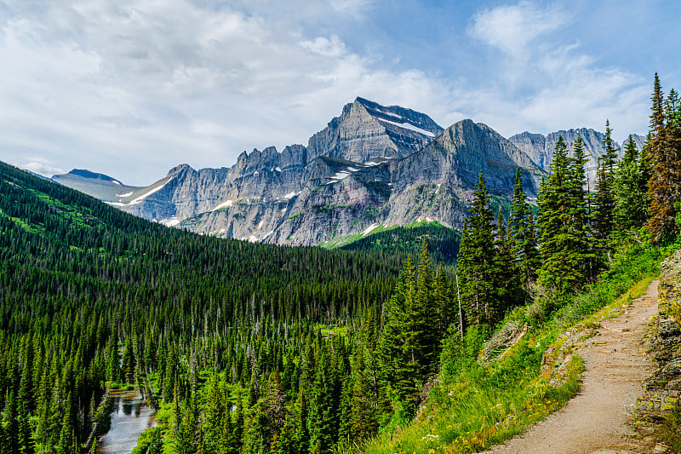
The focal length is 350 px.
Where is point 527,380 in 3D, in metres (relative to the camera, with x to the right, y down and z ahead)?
(7.30, 5.99, 13.84)

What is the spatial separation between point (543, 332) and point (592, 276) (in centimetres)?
1787

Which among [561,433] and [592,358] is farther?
[592,358]

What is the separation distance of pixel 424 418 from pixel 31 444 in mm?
74561

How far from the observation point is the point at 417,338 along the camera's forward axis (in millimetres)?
36469

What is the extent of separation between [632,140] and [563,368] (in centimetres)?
4877

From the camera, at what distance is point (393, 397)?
131ft

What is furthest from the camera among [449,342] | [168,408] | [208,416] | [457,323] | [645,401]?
[168,408]

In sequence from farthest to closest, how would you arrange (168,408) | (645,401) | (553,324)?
1. (168,408)
2. (553,324)
3. (645,401)

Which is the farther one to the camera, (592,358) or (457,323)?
(457,323)

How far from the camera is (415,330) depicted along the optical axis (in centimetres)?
3647

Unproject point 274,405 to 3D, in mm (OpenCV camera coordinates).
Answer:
(-8781, 23793, 47156)

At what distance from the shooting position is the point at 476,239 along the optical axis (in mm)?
34125

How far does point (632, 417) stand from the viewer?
8.45 m

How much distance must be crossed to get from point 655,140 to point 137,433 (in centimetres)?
9016

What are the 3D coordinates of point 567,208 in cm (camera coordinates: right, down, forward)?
(2119, -175, 3309)

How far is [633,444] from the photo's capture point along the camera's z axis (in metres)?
7.41

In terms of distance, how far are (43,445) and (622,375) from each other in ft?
261

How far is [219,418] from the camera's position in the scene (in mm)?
53094

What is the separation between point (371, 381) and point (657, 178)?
126ft

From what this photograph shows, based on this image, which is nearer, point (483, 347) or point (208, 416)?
point (483, 347)

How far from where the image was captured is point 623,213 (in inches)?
1502

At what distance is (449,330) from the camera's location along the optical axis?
34.2 m
